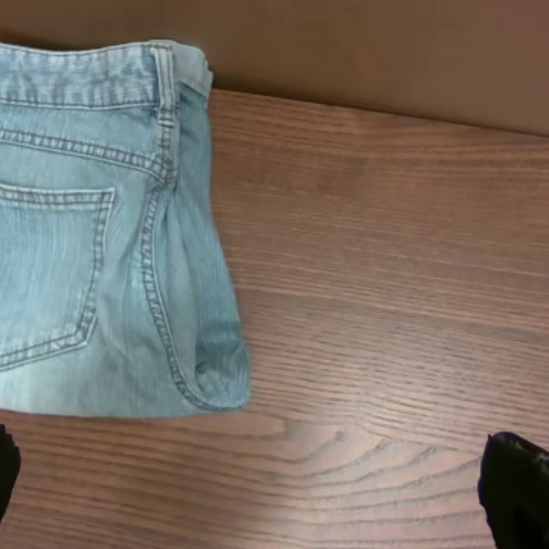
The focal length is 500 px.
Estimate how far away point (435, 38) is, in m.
0.315
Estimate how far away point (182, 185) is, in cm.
35.8
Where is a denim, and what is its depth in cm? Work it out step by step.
Location: (44, 305)
Edges: (37, 413), (58, 52)
Span in the image = sqrt((58 - 37)^2 + (413 - 52)^2) = 362 px
True span ≈ 24.5 cm
Distance from the camera = focal length * true span / span in the image = 500 * 24.5 / 362 = 33.8 cm
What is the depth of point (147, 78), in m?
0.326
